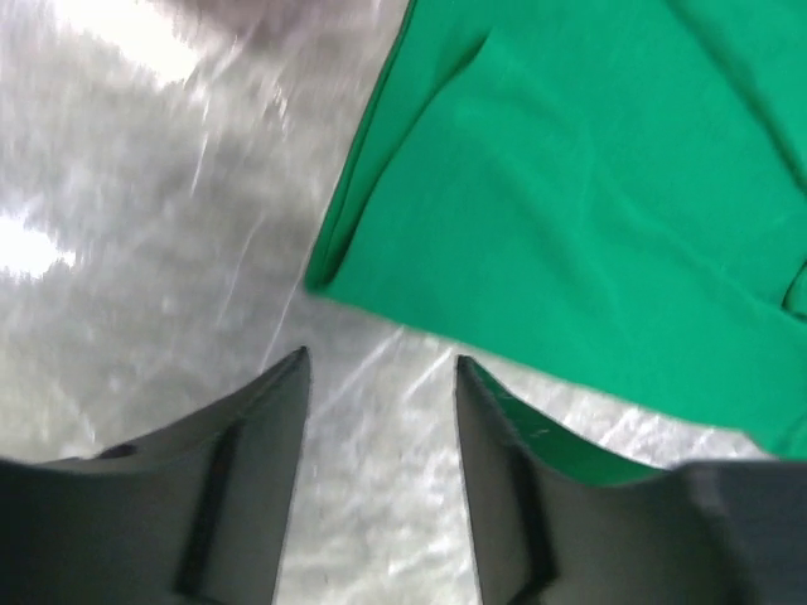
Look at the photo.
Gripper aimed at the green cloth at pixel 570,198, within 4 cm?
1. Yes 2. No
2
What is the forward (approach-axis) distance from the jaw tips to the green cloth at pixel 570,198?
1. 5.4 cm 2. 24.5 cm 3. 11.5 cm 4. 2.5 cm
3
